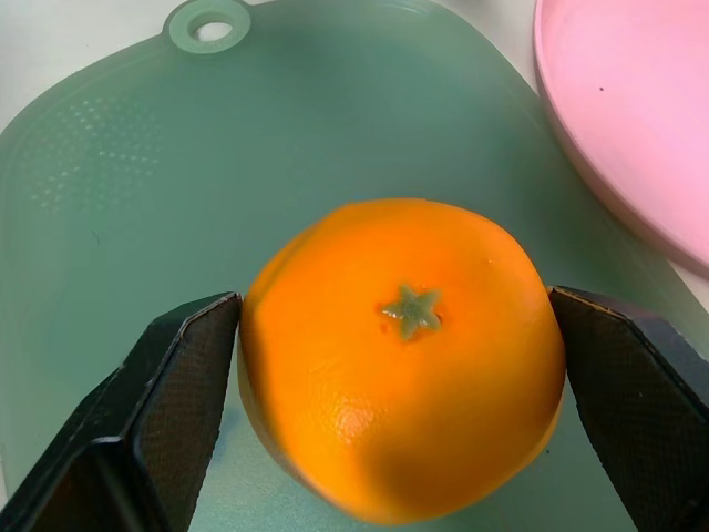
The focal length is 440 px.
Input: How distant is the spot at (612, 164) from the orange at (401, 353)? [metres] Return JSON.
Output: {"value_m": 0.123}
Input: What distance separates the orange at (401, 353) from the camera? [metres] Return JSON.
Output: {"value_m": 0.076}
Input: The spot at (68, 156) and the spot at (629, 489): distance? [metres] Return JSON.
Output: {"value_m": 0.186}
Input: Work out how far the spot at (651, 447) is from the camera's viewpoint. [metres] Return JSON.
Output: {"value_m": 0.065}
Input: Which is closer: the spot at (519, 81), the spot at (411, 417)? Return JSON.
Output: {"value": "spot at (411, 417)"}
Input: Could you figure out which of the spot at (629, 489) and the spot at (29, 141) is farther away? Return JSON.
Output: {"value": "spot at (29, 141)"}
